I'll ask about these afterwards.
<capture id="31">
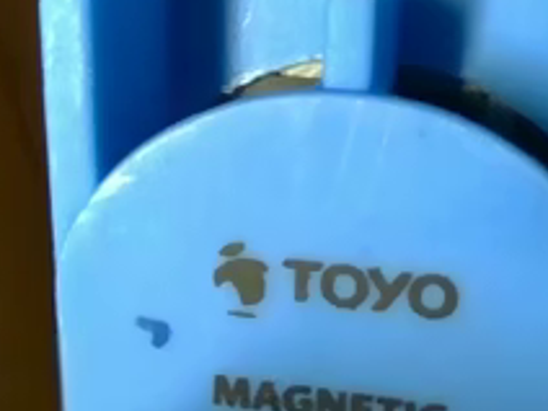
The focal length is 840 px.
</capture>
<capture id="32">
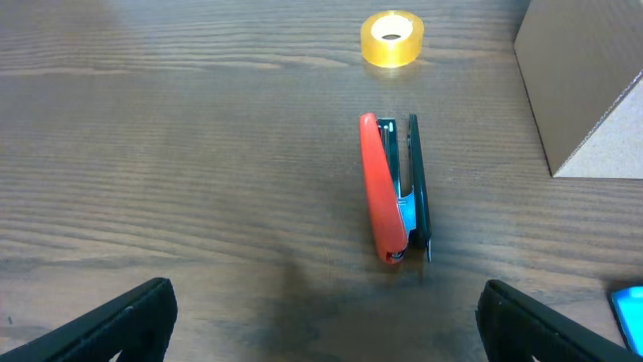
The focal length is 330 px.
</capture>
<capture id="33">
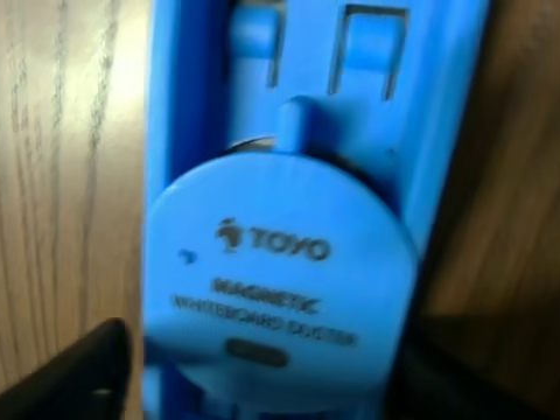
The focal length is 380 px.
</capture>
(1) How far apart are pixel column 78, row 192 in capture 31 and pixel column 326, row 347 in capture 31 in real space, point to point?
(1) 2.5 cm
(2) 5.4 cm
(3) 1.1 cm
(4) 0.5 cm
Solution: 1
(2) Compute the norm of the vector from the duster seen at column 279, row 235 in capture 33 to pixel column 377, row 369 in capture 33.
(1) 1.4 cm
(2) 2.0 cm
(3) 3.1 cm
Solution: 3
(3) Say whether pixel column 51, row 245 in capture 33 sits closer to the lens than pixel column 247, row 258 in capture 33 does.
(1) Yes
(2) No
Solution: 2
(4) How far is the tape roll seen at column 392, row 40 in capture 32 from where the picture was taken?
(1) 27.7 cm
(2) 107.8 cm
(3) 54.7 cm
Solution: 1
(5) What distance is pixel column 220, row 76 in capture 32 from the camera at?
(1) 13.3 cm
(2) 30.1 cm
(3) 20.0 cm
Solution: 2
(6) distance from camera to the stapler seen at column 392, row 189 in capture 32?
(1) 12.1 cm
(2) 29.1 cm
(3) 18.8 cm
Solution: 3
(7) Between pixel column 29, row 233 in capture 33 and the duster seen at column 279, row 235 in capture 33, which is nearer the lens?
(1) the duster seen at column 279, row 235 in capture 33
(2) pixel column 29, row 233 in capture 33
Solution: 1
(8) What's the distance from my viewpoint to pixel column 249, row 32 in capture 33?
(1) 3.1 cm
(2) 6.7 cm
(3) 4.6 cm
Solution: 2
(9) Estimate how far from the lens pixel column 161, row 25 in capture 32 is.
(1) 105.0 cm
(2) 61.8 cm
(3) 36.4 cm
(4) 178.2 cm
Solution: 3
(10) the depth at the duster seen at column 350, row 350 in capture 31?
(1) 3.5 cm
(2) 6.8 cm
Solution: 2
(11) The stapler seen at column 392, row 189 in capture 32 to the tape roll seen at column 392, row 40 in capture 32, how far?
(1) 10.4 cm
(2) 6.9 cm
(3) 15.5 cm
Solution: 3
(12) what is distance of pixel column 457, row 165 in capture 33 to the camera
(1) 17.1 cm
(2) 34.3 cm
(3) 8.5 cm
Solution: 3
